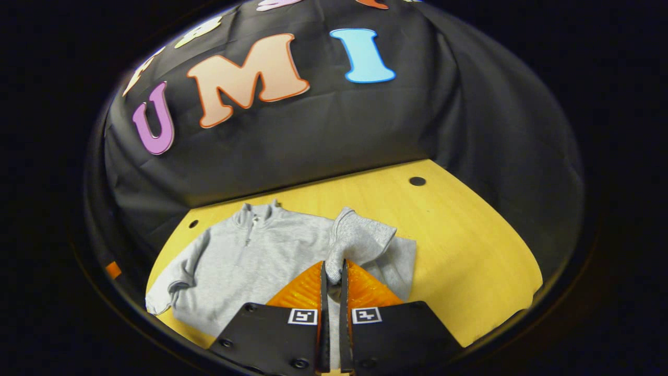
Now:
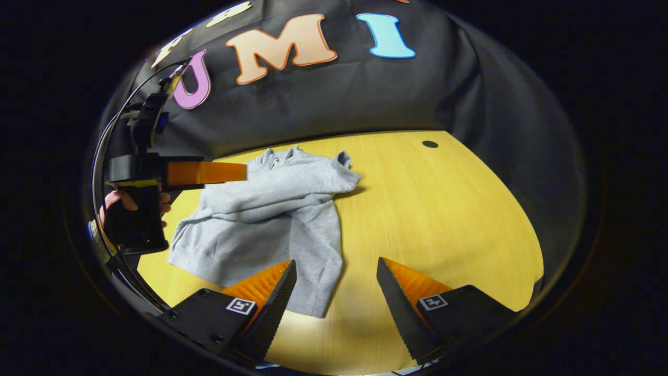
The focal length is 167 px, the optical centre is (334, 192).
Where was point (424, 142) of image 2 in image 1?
[410, 179]
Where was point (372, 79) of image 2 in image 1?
[350, 113]
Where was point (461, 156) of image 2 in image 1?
[452, 190]
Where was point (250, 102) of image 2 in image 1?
[218, 148]
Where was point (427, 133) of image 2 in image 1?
[412, 167]
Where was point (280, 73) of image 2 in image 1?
[247, 113]
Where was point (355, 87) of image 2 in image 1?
[331, 124]
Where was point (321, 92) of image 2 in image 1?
[294, 134]
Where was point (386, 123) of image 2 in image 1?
[369, 161]
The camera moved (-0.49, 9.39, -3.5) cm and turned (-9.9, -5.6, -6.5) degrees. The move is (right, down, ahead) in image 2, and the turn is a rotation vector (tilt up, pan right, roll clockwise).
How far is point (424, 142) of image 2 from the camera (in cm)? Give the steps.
Match in image 1: (410, 179)
Lens distortion: too large to triangulate
Estimated depth ≈ 47.5 cm
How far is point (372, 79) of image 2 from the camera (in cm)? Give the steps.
Match in image 1: (350, 113)
Lens distortion: too large to triangulate
Estimated depth ≈ 44.2 cm
